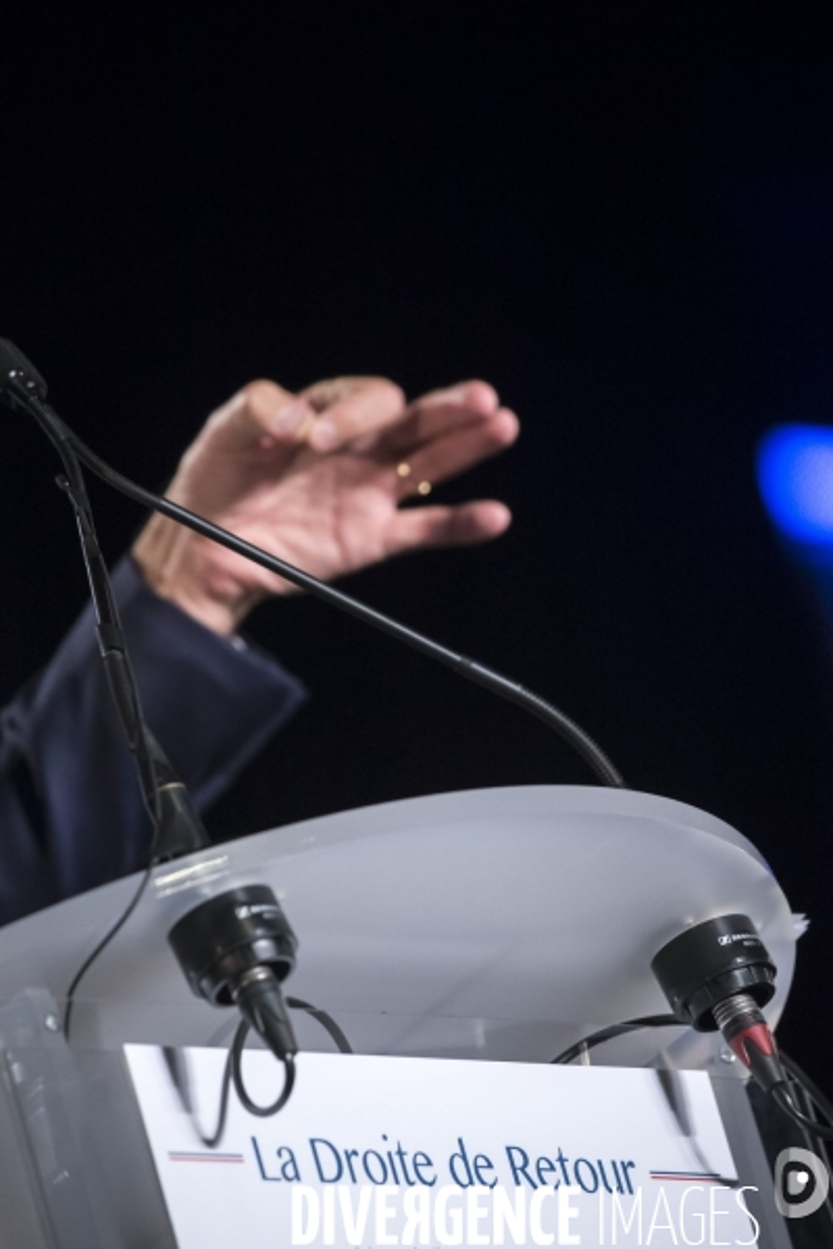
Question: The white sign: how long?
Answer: 0.33 meters

